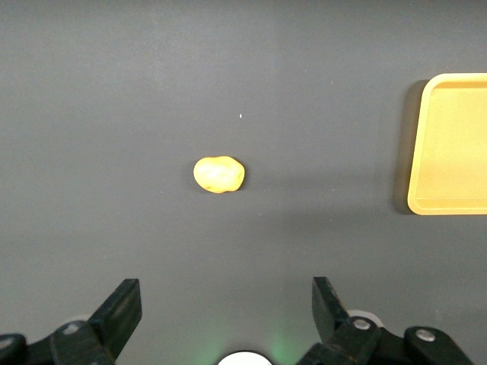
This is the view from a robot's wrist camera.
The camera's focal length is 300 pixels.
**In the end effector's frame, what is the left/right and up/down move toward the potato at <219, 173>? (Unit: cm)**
Left: 3.7 centimetres, up: 5.2 centimetres.

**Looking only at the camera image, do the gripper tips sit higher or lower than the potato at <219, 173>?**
Lower.

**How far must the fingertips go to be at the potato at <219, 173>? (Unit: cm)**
Approximately 37.4 centimetres.

